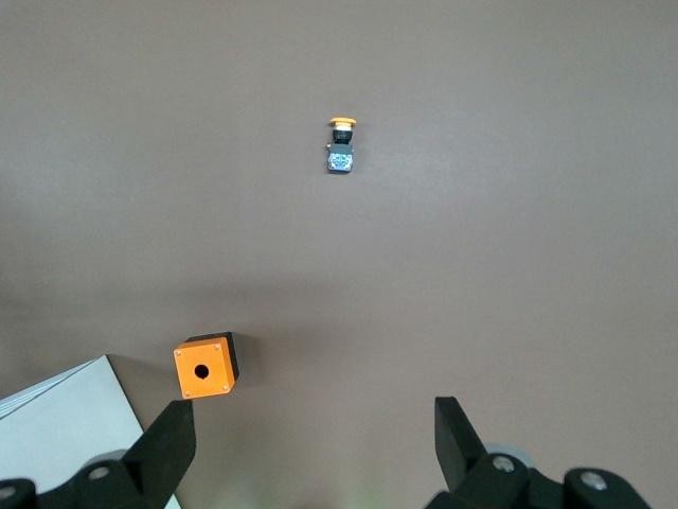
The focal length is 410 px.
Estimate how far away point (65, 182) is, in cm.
63.8
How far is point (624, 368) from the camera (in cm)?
67.4
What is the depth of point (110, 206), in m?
0.642
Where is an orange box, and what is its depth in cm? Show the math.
Pixel: (206, 360)
Edges: (201, 336), (212, 395)
Size in pixels = sqrt((212 - 201)**2 + (395 - 336)**2) = 60 px
Real size ~ 8.9 cm
Depth = focal length * real size / size in pixels = 410 * 8.9 / 60 = 60.8 cm
